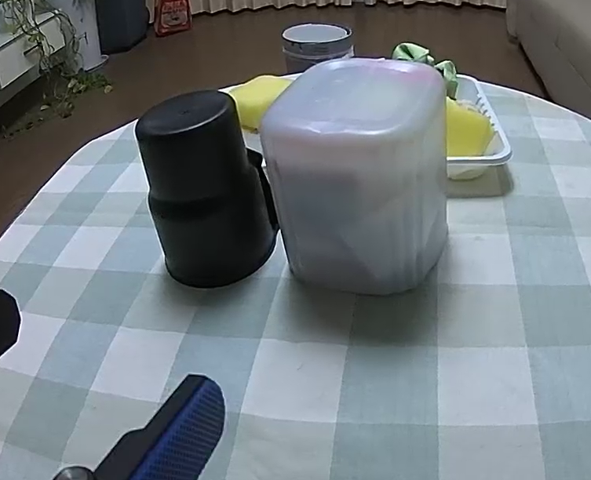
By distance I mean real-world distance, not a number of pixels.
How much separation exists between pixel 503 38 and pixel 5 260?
2.320 meters

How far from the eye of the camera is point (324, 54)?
1301mm

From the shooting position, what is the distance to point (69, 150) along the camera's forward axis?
166.4cm

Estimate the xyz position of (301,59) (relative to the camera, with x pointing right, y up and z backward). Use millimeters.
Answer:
(0, 522, -1338)

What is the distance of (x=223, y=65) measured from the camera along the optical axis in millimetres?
2083

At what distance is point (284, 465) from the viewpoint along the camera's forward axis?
225 millimetres

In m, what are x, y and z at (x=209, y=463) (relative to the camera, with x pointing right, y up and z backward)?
(-0.050, -0.115, -0.232)

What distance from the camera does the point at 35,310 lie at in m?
0.343

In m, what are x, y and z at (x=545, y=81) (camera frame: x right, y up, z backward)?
(0.838, 0.559, -1.433)

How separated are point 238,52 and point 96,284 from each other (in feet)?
6.813

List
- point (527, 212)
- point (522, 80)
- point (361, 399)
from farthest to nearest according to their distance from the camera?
point (522, 80) → point (527, 212) → point (361, 399)

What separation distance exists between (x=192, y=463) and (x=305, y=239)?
20.4 centimetres

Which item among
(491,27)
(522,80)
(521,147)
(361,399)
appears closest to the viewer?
(361,399)

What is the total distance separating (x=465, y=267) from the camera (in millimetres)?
312

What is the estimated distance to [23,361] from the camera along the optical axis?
0.304m

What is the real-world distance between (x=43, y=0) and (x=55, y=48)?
27.5 cm

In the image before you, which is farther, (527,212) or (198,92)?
(527,212)

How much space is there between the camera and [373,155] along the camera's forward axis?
233 mm

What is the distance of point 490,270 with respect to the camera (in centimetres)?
30.6

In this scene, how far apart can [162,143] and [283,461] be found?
0.191 metres

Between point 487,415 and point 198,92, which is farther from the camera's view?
point 198,92

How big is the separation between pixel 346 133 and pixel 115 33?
9.080ft
